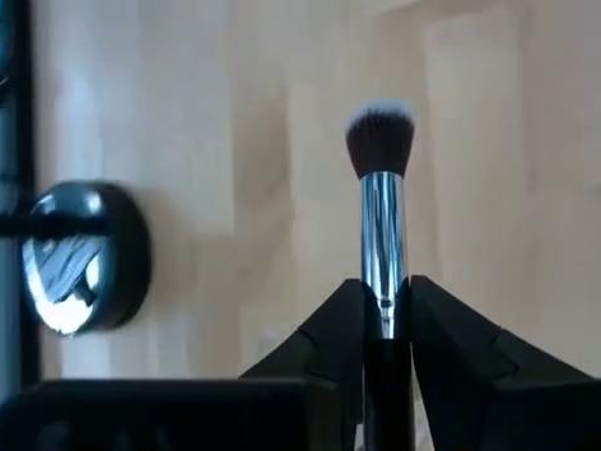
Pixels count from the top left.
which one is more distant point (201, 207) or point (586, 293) point (201, 207)
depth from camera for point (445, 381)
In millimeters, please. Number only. 69
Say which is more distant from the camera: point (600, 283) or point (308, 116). point (308, 116)
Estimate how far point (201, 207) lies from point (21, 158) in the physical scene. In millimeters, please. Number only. 235
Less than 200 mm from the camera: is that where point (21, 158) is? No.
